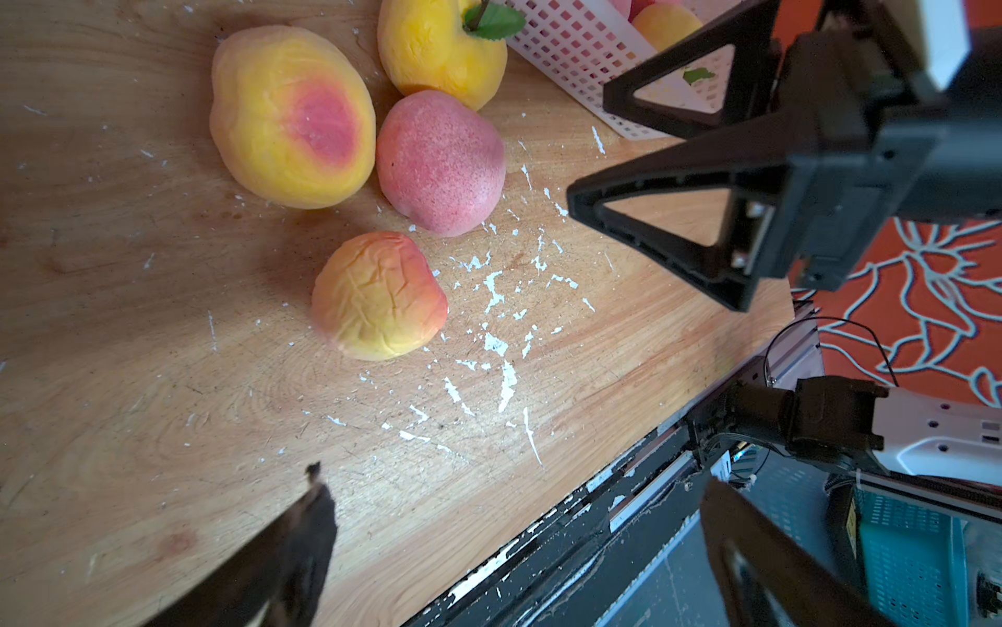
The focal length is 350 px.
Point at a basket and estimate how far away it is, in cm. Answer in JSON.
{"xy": [582, 44], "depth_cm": 26.0}
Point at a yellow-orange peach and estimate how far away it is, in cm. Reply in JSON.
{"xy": [381, 305], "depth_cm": 17.7}
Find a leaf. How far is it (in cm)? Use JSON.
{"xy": [506, 22], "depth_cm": 20.1}
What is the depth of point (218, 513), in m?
0.190
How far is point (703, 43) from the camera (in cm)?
16.7
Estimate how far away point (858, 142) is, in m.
0.099
